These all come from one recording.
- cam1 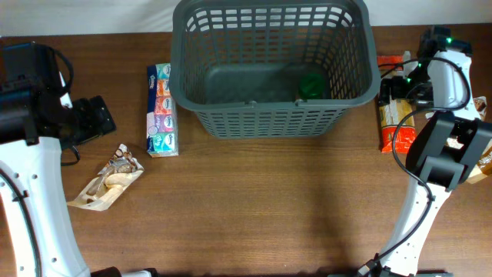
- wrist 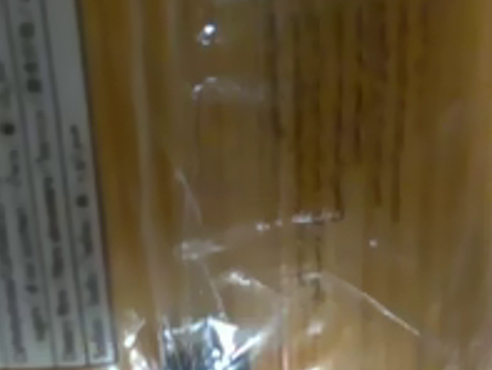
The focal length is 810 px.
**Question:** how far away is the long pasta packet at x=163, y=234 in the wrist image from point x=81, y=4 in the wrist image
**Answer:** Somewhere around 0.024m.

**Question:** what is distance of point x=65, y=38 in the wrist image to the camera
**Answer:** It's 0.074m away.

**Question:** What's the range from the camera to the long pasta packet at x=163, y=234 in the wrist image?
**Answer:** About 0.083m from the camera.

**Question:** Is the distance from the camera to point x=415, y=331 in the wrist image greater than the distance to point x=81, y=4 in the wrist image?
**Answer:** yes

